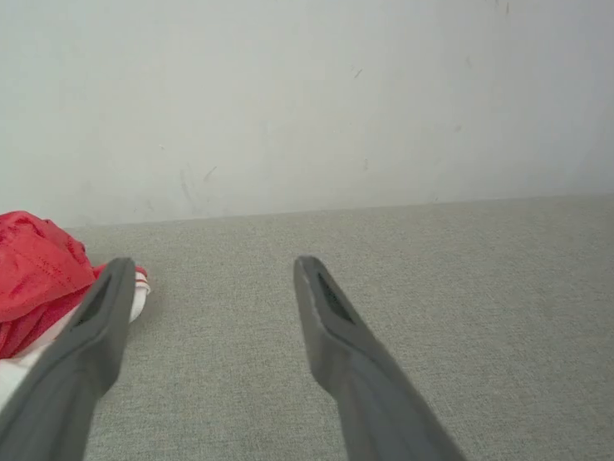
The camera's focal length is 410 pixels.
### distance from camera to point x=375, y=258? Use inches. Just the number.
15.3

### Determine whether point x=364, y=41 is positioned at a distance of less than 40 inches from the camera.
Yep

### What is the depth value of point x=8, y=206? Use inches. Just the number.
21.0

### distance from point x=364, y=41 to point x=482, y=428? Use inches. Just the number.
17.3

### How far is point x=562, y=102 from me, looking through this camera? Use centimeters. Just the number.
63.0

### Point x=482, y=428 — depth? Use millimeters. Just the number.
252

